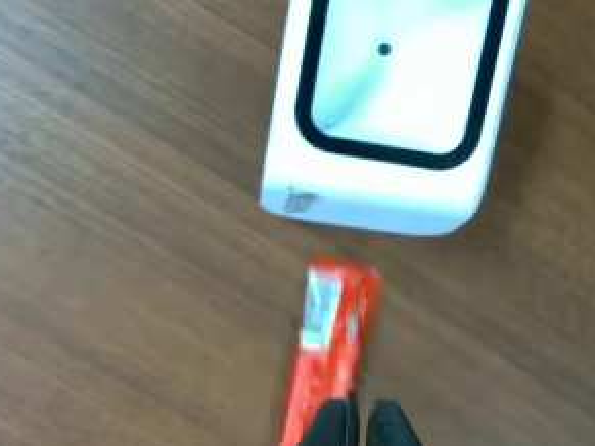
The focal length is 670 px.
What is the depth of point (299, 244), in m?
0.313
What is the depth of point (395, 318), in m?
0.317
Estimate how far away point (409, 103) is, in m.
0.256
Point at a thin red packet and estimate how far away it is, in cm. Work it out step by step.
Position in the image: (342, 293)
Opposite edges: (295, 370), (356, 380)
Size in the image = sqrt((356 - 295)^2 + (380 - 370)^2) = 62 px
Actual size ≈ 2.8 cm
Distance from the camera = focal length * actual size / size in the image = 670 * 2.8 / 62 = 30.3 cm
